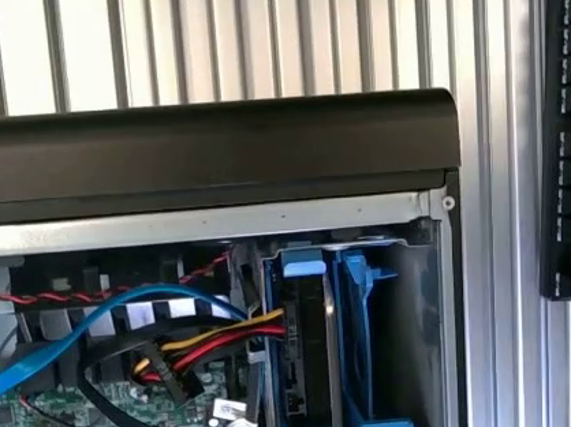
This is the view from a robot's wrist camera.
What distance separates the surface at (424, 130) from the camera? Tell me briefly. Answer: Maybe 19.6 cm.
What distance separates the disk near (305, 379) from the camera? Tell me briefly. Answer: Maybe 21.6 cm.
What distance separates the surface at (55, 351) from the camera? Tell me briefly. Answer: Maybe 21.8 cm.
What distance separates the surface at (0, 27) from the camera? Tell me briefly. Answer: Maybe 34.0 cm.
What distance separates the surface at (182, 108) from the camera? Tell me briefly. Answer: Maybe 19.4 cm.
What distance separates the surface at (205, 283) from the camera? Tell me briefly. Answer: Maybe 25.8 cm.
Give me the range from the camera to the surface at (174, 68). Tell me briefly. Answer: Around 35.3 cm.
